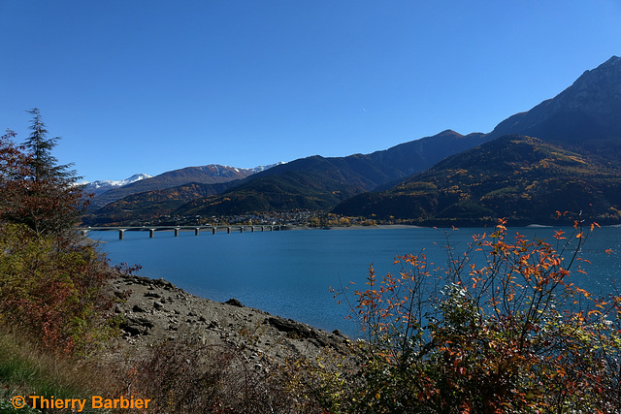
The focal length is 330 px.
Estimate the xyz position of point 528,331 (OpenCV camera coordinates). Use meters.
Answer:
(2.50, 1.42, 3.72)

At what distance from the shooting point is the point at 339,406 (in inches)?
195

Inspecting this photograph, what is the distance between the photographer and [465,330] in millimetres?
3664

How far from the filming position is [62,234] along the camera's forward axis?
12211 millimetres

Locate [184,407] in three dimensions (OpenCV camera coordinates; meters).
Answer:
(-2.14, 3.42, 5.54)

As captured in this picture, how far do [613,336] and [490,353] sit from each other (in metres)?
1.61

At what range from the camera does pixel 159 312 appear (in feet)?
49.9

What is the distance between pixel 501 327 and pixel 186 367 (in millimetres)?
6571

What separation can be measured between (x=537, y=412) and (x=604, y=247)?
230 feet

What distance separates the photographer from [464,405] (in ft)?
10.6

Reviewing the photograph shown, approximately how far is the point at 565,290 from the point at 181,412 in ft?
19.4

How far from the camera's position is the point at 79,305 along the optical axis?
707 cm

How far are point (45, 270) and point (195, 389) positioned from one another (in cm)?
433

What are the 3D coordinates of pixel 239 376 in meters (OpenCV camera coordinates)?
(-1.84, 4.37, 8.38)

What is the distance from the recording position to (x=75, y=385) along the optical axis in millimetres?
4512

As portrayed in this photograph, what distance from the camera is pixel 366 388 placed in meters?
4.59

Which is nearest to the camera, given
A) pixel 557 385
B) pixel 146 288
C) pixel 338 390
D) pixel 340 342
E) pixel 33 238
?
pixel 557 385

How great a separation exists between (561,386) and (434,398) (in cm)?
140

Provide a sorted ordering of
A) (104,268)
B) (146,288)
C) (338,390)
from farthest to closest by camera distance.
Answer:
(146,288) > (104,268) > (338,390)

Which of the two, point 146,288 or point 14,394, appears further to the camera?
point 146,288

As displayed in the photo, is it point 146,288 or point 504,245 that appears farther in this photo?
point 146,288

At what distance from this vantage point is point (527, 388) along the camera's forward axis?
139 inches

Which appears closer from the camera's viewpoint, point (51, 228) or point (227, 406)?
point (227, 406)
